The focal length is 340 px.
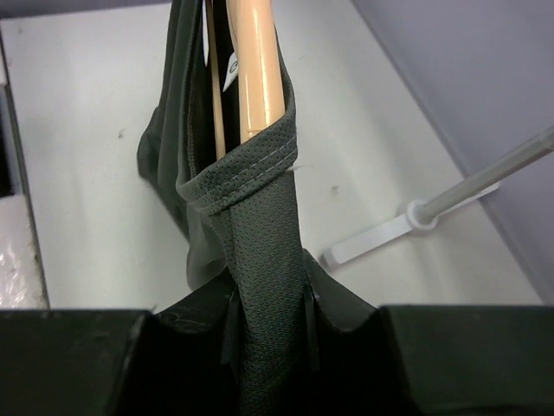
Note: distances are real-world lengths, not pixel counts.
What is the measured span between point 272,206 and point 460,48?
0.674 meters

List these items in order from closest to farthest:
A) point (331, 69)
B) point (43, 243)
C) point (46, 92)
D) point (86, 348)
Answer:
point (86, 348)
point (43, 243)
point (46, 92)
point (331, 69)

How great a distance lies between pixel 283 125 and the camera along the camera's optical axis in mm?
92

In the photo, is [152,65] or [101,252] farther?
[152,65]

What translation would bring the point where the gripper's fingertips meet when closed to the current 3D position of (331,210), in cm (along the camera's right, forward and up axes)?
(9.3, 40.9, 1.5)

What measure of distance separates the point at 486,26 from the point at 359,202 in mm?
353

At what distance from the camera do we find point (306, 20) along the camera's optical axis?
73.2 cm

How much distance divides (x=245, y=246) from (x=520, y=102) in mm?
623

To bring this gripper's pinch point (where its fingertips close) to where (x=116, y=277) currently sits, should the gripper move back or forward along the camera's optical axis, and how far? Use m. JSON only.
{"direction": "forward", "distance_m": 0.306}

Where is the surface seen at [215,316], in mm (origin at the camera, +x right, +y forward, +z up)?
(-13, 74, -24)

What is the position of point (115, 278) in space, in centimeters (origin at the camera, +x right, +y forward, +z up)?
(-21.2, 45.4, -9.6)

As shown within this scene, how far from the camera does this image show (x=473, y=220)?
605 mm

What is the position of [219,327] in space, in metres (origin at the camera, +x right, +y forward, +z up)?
(-0.010, 0.065, -0.023)

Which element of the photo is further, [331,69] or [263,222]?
[331,69]

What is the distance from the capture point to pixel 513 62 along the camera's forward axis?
52.9cm

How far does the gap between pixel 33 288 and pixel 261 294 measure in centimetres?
46.3

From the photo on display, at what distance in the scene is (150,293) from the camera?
0.456m

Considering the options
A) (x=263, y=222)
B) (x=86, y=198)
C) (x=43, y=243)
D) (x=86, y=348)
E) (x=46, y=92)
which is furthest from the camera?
(x=46, y=92)

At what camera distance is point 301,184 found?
568 mm

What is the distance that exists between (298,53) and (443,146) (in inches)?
13.51

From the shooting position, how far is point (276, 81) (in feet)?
0.329

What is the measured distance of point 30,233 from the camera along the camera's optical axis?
456 millimetres

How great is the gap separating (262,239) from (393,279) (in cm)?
48.8

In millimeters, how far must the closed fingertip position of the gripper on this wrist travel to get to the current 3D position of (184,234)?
370

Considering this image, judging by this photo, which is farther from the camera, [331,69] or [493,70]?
[331,69]

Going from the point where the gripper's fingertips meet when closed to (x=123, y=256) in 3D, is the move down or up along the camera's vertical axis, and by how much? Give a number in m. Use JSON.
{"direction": "down", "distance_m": 0.047}

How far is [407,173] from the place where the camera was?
618 mm
